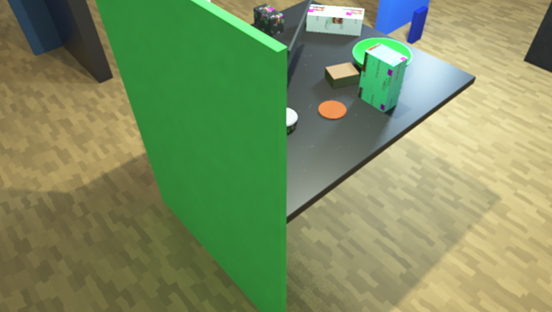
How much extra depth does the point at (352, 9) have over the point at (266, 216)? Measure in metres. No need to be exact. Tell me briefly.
Around 0.6 metres deeper.
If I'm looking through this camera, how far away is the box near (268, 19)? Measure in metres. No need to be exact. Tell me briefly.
1.6 metres or so.
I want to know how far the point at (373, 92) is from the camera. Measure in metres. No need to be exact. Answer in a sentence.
The depth is 1.3 metres.
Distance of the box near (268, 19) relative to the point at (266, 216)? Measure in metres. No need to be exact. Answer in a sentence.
My estimate is 0.8 metres.
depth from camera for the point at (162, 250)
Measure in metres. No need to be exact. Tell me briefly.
Looks like 1.7 metres.
